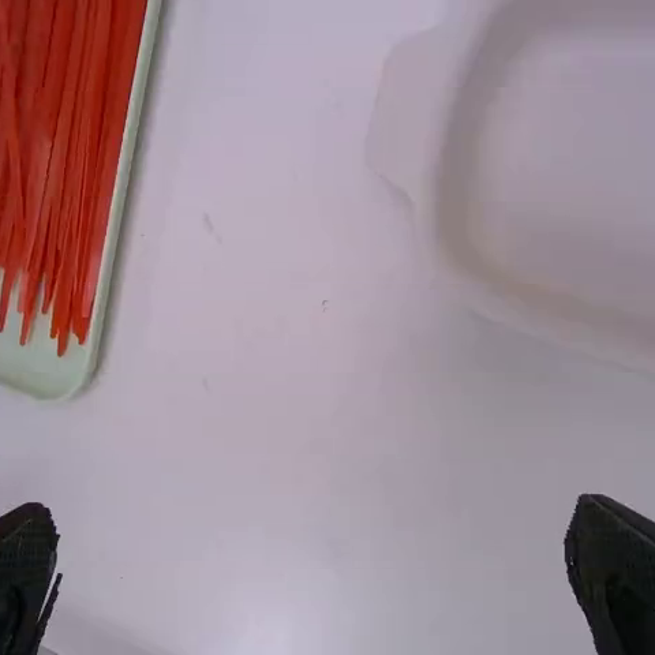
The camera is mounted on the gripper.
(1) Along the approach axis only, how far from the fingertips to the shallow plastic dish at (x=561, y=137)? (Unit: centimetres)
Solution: around 17.3 centimetres
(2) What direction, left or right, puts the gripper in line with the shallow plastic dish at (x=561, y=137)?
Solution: right
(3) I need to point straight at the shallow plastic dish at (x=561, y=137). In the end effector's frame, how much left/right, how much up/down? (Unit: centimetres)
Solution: 10.7 centimetres right; 4.9 centimetres up
